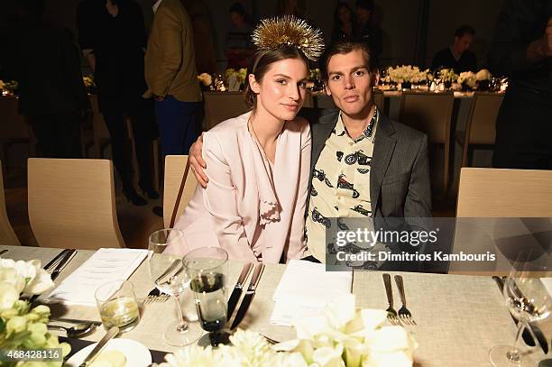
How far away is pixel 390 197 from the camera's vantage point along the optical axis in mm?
1746

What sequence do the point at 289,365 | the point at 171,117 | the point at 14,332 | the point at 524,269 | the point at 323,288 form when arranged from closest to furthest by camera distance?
the point at 289,365 < the point at 14,332 < the point at 524,269 < the point at 323,288 < the point at 171,117

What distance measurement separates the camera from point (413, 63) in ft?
24.6

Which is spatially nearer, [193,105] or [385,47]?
[193,105]

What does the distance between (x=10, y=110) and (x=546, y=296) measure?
4.94m

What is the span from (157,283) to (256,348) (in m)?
0.59

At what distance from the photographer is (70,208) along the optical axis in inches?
77.4

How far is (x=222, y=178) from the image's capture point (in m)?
1.71

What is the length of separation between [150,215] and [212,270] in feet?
9.48

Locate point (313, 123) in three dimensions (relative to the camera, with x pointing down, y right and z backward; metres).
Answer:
(-0.29, 0.18, -1.93)

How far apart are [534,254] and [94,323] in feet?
4.03

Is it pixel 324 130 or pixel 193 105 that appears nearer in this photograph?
pixel 324 130

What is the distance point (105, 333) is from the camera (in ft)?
3.43

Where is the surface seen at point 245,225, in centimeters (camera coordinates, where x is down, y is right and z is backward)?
(19, -13, -179)

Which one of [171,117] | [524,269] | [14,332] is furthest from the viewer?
[171,117]

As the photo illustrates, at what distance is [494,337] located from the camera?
1012 millimetres

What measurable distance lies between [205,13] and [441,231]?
443cm

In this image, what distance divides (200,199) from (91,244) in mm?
689

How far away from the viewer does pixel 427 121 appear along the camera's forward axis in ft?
12.2

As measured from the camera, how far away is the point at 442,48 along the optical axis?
7309 millimetres

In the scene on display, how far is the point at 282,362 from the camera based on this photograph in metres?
0.56

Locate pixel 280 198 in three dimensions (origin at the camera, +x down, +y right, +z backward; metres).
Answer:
(0.07, 0.02, -1.79)
